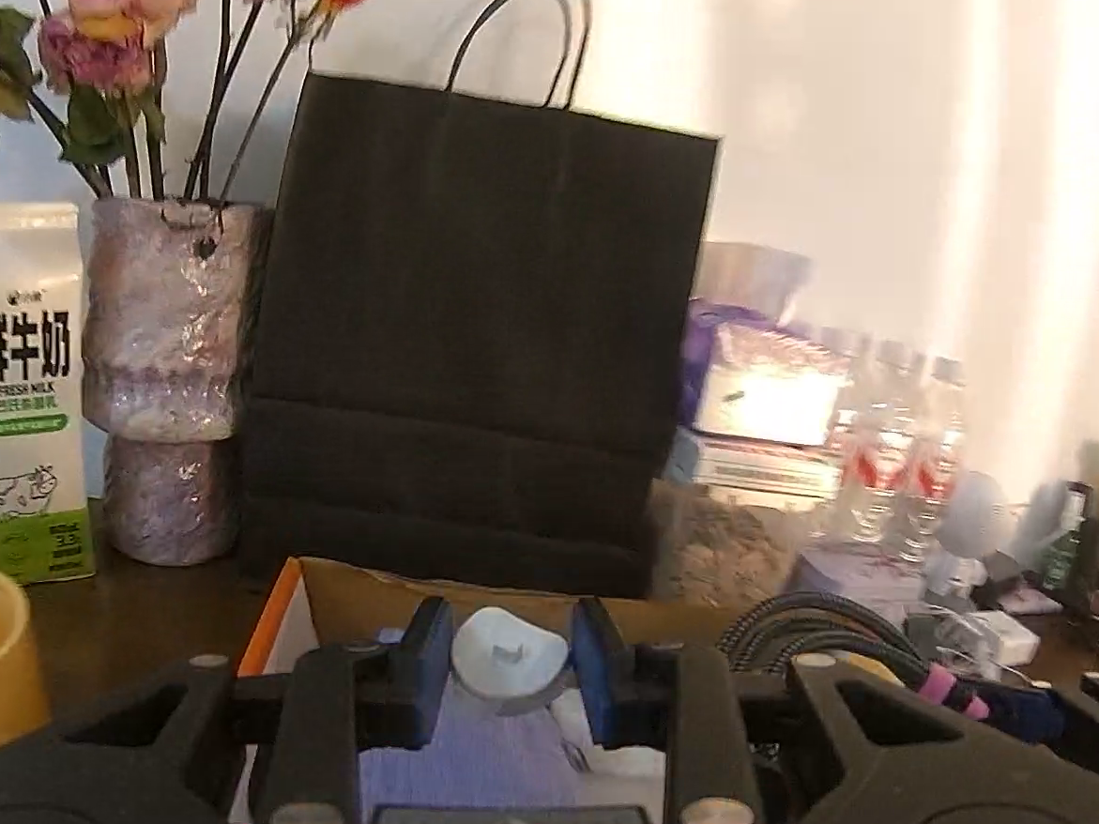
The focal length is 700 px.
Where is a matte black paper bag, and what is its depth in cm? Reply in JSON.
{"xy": [482, 343], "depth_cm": 40.9}
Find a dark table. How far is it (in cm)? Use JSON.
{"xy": [145, 606], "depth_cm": 38.6}
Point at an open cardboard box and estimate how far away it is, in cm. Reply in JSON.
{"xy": [295, 597], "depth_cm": 31.9}
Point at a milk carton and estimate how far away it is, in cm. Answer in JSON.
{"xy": [32, 400], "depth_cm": 33.9}
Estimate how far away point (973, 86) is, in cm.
48.5
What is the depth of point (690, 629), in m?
0.363
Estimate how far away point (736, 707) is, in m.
0.081
